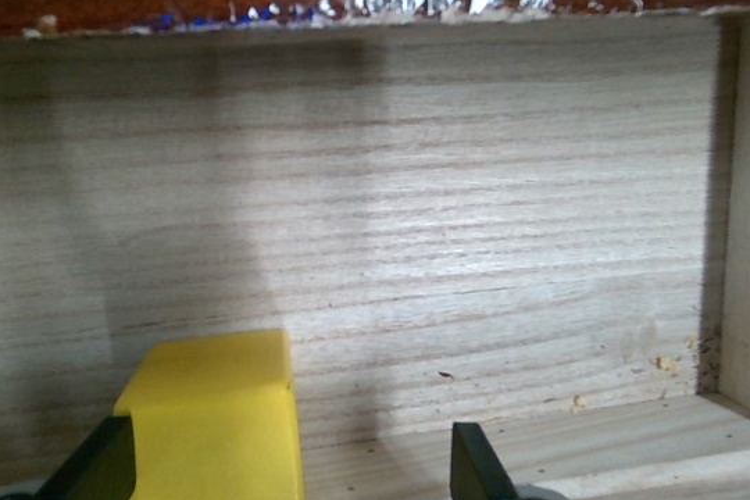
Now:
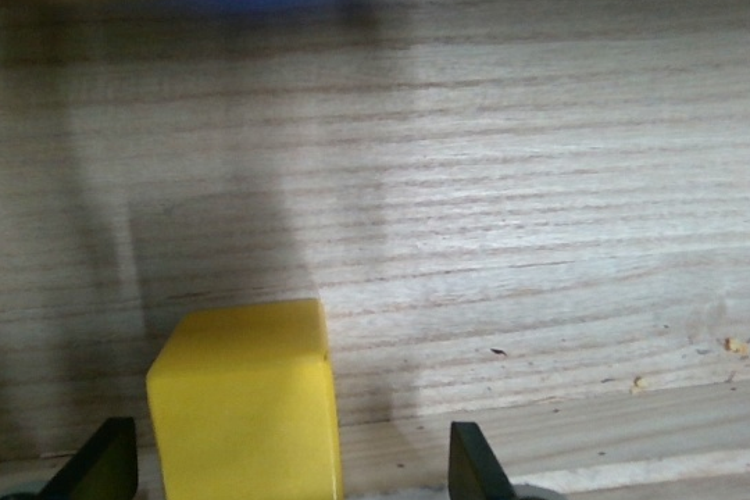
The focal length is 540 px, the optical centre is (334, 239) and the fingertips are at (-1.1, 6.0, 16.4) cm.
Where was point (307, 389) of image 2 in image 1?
[271, 416]
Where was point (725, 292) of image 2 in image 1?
[654, 314]
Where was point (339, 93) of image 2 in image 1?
[288, 130]
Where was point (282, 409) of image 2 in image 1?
[247, 436]
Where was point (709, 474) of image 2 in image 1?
[640, 487]
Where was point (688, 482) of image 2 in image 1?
[620, 496]
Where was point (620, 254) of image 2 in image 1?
[557, 280]
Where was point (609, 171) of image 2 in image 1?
[543, 202]
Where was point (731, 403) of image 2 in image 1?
[663, 419]
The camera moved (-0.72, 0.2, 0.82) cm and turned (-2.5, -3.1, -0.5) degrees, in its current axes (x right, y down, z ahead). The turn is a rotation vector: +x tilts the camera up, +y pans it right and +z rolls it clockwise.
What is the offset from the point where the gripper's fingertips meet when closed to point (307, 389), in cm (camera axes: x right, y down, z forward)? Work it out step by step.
In image 1: (271, 416)
Lens distortion: small
Corrected for the turn = (271, 416) rotated by (2.5, 3.1, 0.5) degrees = (300, 389)
Shift in x = 300 - 307 = -7 px, too small to triangulate
Depth by eye ~ 14.4 cm
Right of the camera = (x - centre x) * depth / focal length = (307 - 334) * 14.4 / 540 = -0.7 cm
Down from the camera = (y - centre y) * depth / focal length = (389 - 239) * 14.4 / 540 = 4.0 cm
From the fingertips = (right, down, depth) - fingertips = (-0.7, 4.0, 14.4) - (-1.1, 6.0, 16.4) = (0.4, -2.0, -2.0) cm
Would closing now pinch that exact spot? no
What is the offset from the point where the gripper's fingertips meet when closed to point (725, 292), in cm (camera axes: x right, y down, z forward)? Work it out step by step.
In image 1: (654, 314)
Lens distortion: small
Corrected for the turn = (654, 314) rotated by (2.5, 3.1, 0.5) degrees = (692, 295)
Shift in x = 692 - 725 = -33 px
Pixels from centre = 692 - 334 = 358 px
Depth = (focal length * move right - pixels from centre * move ahead) / shift = (540 * (-0.72) - 358 * 0.82) / (-33) = (-388.8 - 293.56) / (-33) = -682.36 / (-33) = 20.7 cm
Right of the camera ~ 15.2 cm
Down from the camera ~ 2.1 cm
From the fingertips = (right, down, depth) - fingertips = (15.2, 2.1, 20.7) - (-1.1, 6.0, 16.4) = (16.3, -3.9, 4.3) cm
Would closing now pinch that exact spot? no
